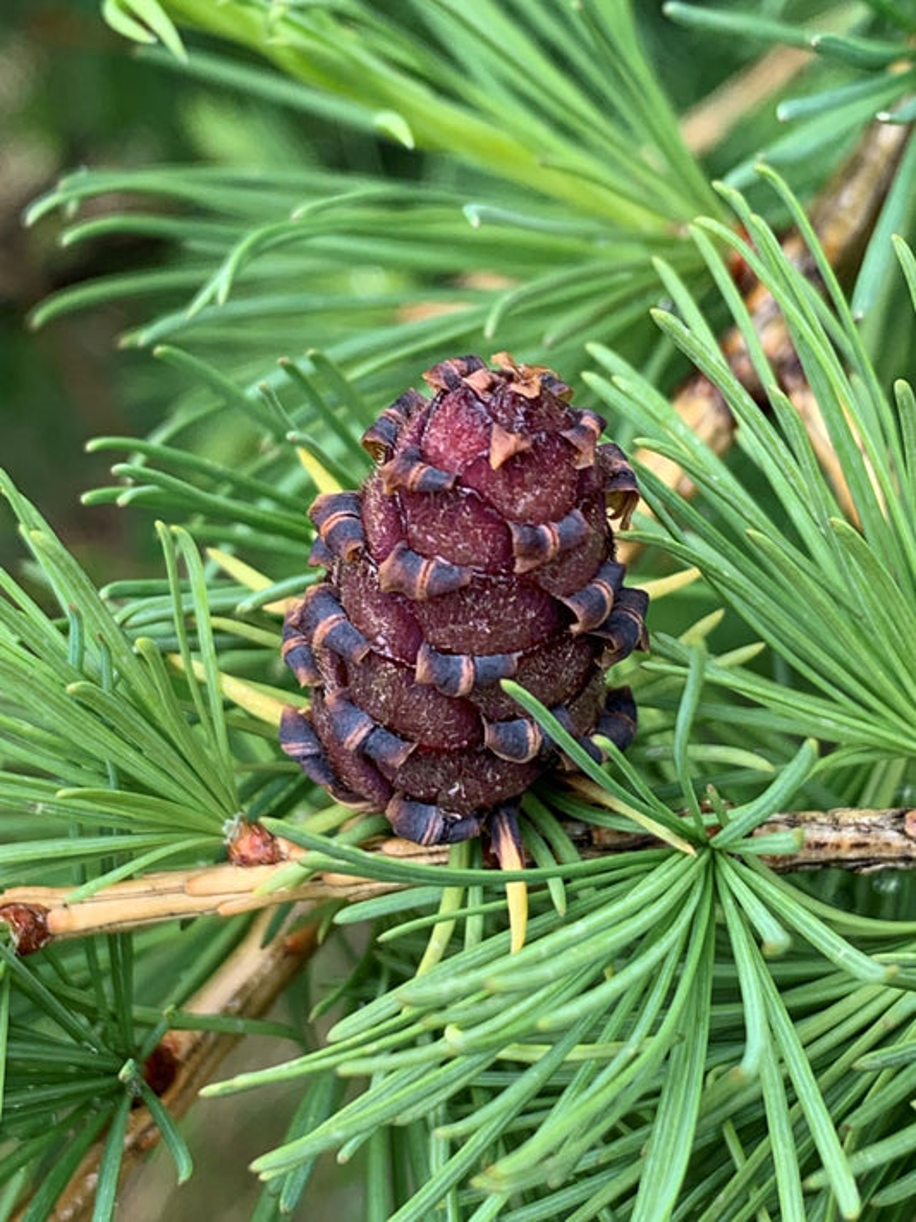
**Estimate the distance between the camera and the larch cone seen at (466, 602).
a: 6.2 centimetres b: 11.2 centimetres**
b

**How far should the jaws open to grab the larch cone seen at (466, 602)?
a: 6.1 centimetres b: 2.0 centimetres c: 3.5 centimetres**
b

